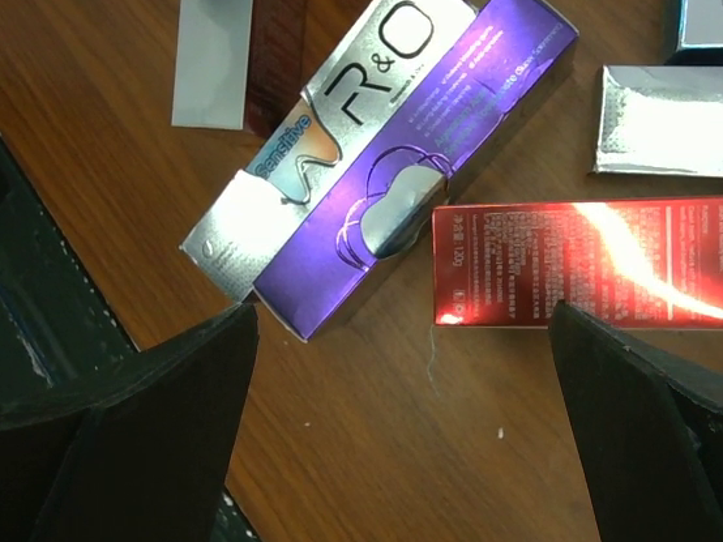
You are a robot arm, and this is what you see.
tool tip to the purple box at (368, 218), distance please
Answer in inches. 3.8 in
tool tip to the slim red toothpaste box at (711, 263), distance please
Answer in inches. 5.6 in
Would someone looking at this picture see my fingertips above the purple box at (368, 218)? no
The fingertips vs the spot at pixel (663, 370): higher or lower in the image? higher
